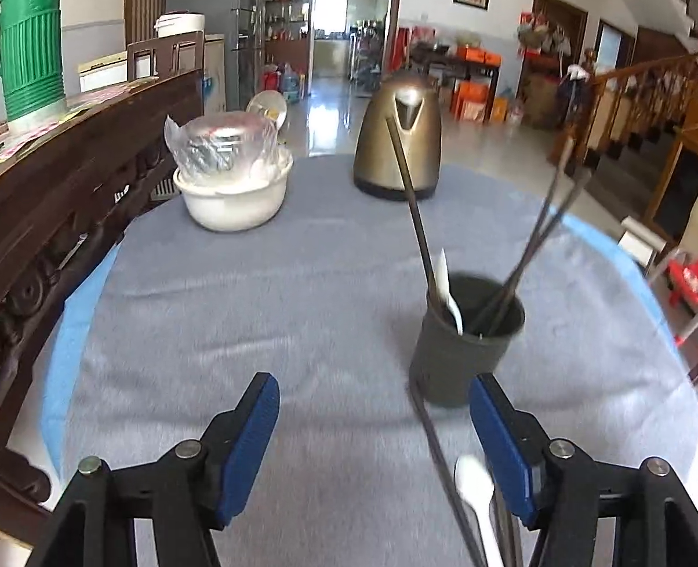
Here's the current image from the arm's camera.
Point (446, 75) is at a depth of 355.4 cm.
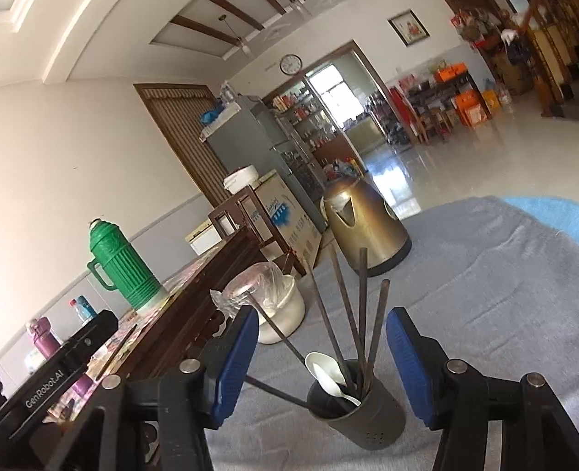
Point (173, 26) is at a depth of 211.1 cm.
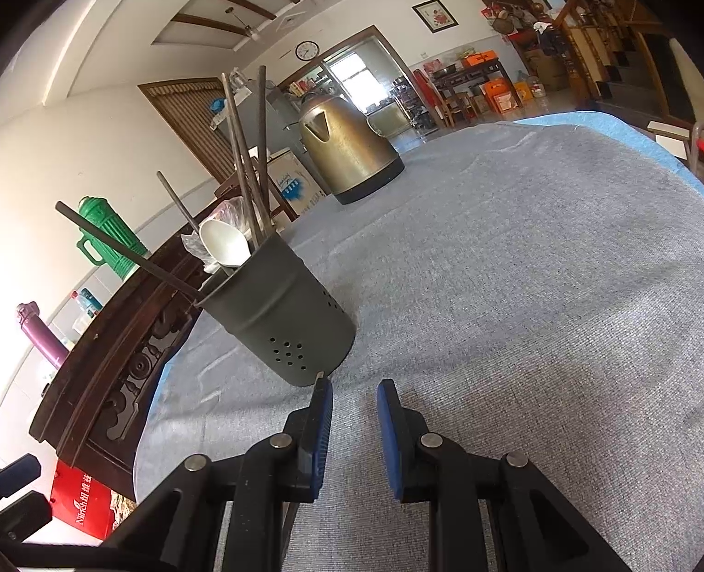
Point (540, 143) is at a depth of 28.9 cm.
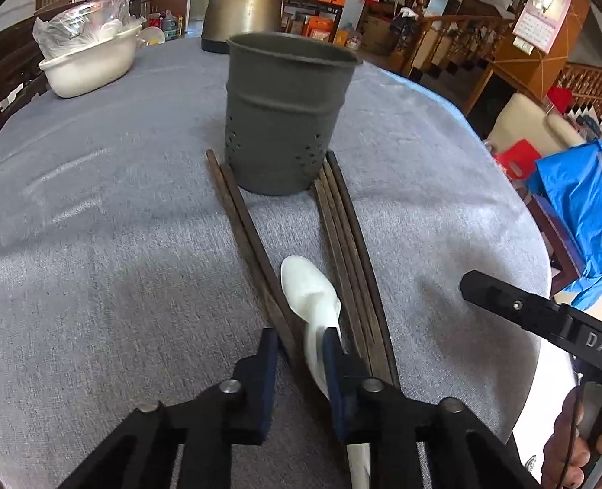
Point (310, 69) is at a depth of 10.6 cm.
